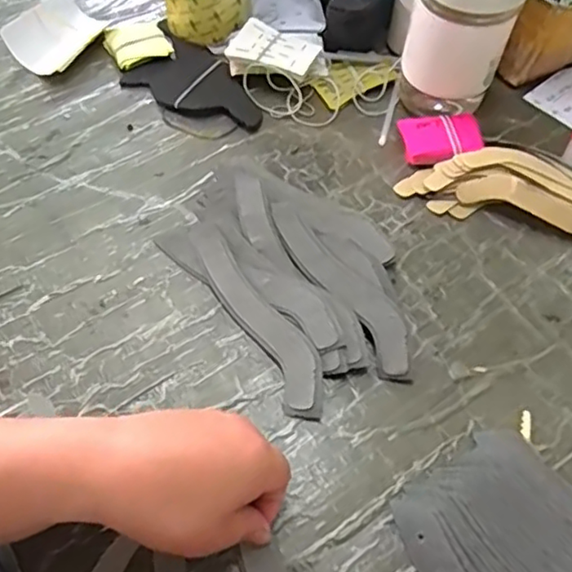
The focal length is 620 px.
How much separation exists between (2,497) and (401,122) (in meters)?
0.44

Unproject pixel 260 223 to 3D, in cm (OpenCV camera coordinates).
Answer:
(-2.0, -4.9, 48.7)

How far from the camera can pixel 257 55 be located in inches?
22.61

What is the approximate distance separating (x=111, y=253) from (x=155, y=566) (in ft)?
0.76

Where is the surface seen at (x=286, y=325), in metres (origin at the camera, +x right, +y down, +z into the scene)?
(0.000, 0.028, 0.453)

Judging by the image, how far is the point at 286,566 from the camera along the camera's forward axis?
37.5cm

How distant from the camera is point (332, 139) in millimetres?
565

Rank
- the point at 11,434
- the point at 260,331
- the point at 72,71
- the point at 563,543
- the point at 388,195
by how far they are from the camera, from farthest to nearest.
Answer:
the point at 72,71 > the point at 388,195 > the point at 260,331 > the point at 563,543 > the point at 11,434

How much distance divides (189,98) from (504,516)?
1.396 feet

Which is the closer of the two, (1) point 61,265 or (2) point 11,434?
(2) point 11,434

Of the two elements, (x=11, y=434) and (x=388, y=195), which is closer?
(x=11, y=434)

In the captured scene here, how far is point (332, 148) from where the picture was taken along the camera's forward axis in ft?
1.83

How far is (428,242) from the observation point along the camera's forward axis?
0.51 meters

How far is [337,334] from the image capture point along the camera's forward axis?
44.5 cm

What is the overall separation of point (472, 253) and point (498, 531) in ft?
0.70

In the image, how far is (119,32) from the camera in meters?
0.61

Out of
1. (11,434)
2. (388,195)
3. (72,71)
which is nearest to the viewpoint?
(11,434)

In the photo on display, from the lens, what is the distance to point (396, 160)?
554 mm

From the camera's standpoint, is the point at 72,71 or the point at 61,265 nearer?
the point at 61,265

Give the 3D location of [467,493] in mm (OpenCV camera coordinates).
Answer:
(107, 122, 387)

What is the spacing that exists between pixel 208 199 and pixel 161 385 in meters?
0.16

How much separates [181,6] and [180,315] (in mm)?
331

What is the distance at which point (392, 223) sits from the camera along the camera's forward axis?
1.702 ft
